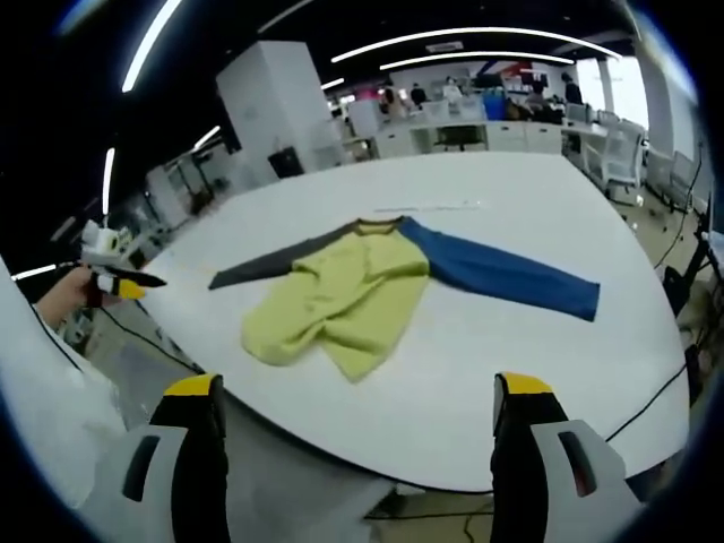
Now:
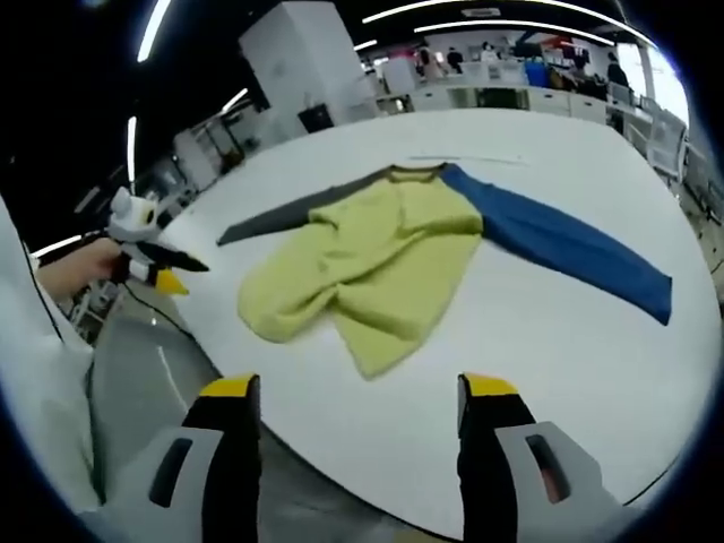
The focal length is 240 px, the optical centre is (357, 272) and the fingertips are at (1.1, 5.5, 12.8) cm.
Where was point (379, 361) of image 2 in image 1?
[359, 371]
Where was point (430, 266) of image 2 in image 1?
[391, 302]
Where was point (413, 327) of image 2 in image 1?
[382, 346]
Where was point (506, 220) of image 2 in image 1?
[449, 261]
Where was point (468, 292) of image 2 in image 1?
[421, 319]
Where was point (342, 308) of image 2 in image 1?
[328, 337]
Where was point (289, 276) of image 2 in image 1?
[282, 316]
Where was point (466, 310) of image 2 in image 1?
[418, 331]
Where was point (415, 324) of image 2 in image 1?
[383, 343]
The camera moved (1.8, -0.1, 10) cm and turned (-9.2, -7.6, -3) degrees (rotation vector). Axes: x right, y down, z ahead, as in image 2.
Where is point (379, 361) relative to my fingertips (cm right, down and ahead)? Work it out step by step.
In image 1: (359, 371)
Lens distortion: too large to triangulate
Depth ≈ 21.2 cm
Right of the camera ≈ 2.0 cm
Down from the camera ≈ 8.3 cm
From the fingertips = (right, down, depth) − fingertips = (2.0, 8.3, 21.2) − (1.1, 5.5, 12.8) = (0.9, 2.8, 8.4) cm
If I closed now, would that point be between the fingertips? no
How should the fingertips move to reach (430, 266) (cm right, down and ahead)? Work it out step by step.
In image 1: (391, 302)
Lens distortion: small
Without the rotation = (391, 302) rotated by (9.2, 7.6, 3) degrees = (423, 266)
Parallax in x = 423 − 430 = -7 px, too small to triangulate
Depth ≈ 26.6 cm
Right of the camera ≈ 8.3 cm
Down from the camera ≈ -0.7 cm
From the fingertips = (right, down, depth) − fingertips = (8.3, -0.7, 26.6) − (1.1, 5.5, 12.8) = (7.2, -6.2, 13.8) cm
If I closed now, would that point be between the fingertips? no
